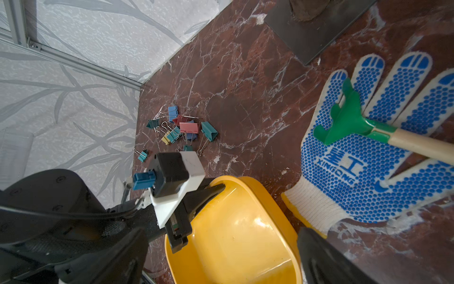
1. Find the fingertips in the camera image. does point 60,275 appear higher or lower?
lower
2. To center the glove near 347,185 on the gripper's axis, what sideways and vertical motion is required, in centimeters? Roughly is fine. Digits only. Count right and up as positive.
16, -5
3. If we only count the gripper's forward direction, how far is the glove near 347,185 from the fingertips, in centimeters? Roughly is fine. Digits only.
10
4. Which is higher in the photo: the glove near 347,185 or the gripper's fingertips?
the glove near 347,185
